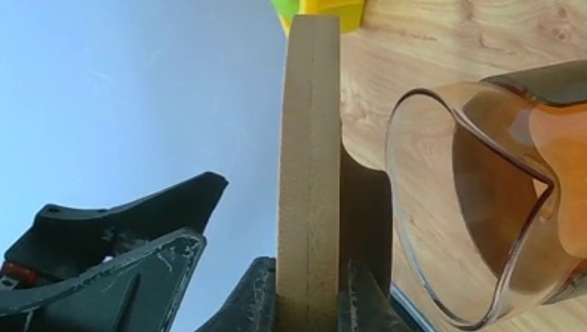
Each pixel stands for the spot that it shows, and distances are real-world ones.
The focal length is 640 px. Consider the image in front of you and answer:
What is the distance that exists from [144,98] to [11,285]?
1.310 feet

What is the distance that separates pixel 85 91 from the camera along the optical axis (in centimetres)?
70.3

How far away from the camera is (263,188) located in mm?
791

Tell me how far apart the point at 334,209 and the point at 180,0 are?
61.8cm

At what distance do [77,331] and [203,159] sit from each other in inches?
18.21

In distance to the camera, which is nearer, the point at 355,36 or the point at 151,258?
the point at 151,258

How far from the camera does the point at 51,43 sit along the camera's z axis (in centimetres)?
68.0

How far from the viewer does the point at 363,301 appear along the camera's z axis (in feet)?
0.348

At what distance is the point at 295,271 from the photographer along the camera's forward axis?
12.1 cm

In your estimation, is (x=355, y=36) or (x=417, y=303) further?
(x=355, y=36)

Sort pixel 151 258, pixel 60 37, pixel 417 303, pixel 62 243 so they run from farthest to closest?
pixel 60 37 > pixel 417 303 > pixel 62 243 > pixel 151 258

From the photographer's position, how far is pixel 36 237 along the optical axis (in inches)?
15.32

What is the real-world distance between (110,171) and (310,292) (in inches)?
25.69

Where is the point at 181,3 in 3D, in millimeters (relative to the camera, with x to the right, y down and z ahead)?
(-121, -176, 701)

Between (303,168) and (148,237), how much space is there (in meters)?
0.287

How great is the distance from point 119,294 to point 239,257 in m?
0.511

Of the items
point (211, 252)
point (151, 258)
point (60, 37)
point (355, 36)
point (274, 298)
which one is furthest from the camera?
point (211, 252)

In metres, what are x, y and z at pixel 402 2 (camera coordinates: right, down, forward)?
(0.082, -0.123, 0.480)

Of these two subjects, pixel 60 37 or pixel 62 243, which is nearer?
pixel 62 243

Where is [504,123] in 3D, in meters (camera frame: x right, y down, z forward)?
(0.054, -0.011, 0.161)

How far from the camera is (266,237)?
81.3cm

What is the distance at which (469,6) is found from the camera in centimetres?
38.7

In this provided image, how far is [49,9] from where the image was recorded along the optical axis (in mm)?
670
